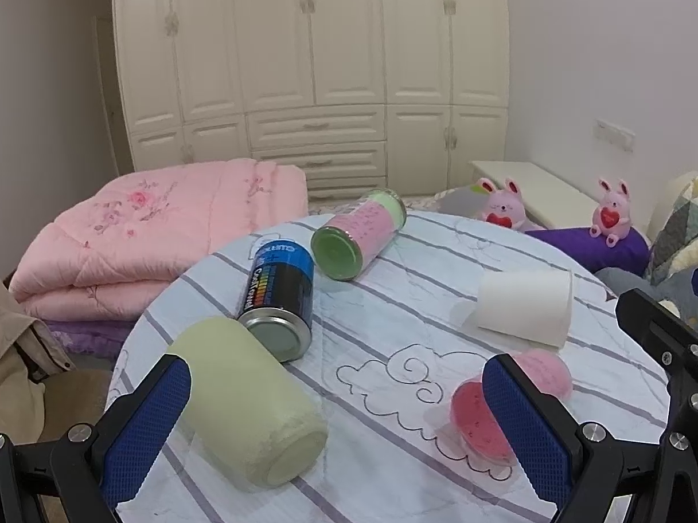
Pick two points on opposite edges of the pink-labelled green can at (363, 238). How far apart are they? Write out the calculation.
True size ≈ 6.1 cm
Opposite edges: (343, 212), (377, 255)
Size in the image = √((377 − 343)² + (255 − 212)²) = 55 px
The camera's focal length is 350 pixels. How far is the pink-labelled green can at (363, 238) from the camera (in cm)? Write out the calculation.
Distance from the camera = focal length × true size / size in the image = 350 × 6.1 / 55 = 38.8 cm
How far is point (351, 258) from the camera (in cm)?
37.7
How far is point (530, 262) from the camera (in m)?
0.404
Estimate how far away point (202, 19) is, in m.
1.571
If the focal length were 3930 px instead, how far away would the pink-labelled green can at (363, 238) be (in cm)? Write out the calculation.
Distance from the camera = focal length × true size / size in the image = 3930 × 6.1 / 55 = 435.9 cm
